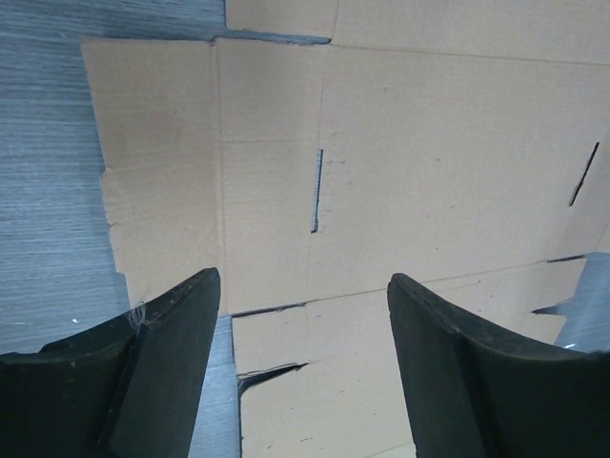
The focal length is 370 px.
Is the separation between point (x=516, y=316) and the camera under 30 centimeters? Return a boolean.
False

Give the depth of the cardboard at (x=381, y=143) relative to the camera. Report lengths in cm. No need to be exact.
Approximately 25 centimeters

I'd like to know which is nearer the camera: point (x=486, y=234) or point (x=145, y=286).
Point (x=145, y=286)

